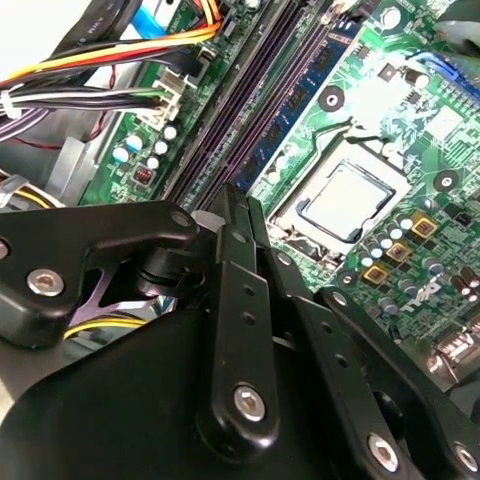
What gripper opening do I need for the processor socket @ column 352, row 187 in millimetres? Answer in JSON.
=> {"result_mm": 56}
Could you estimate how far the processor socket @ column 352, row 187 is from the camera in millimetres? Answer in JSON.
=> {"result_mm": 200}
